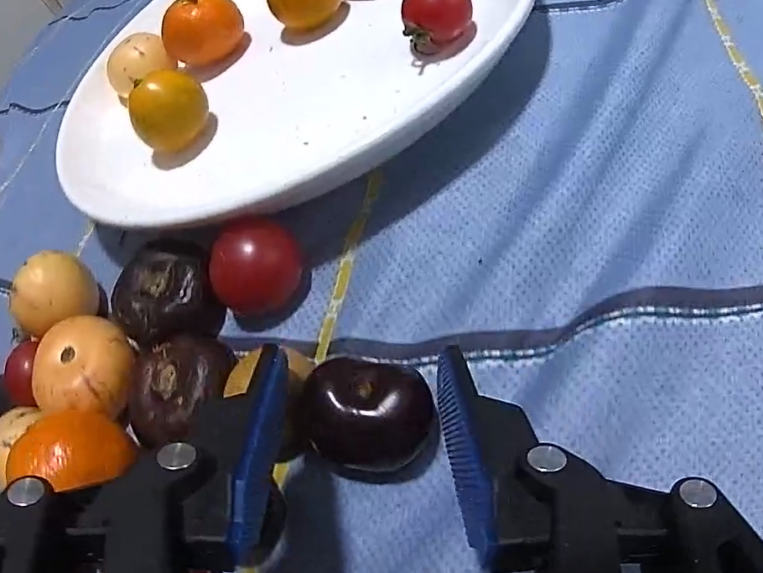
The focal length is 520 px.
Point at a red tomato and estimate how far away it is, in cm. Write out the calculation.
Position in the image: (256, 258)
Edges: (256, 217), (256, 314)
Size in pixels = 314 − 217 = 97 px
Real size ≈ 3.1 cm
Depth = focal length × real size ÷ size in pixels = 520 × 3.1 ÷ 97 = 16.6 cm
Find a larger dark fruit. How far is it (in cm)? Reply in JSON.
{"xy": [368, 418], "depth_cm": 11.5}
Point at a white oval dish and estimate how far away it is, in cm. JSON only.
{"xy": [312, 114], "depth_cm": 21.5}
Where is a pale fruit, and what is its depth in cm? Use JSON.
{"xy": [14, 421], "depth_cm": 14.7}
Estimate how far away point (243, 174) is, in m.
0.208
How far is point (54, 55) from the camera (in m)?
0.459
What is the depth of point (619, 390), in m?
0.113
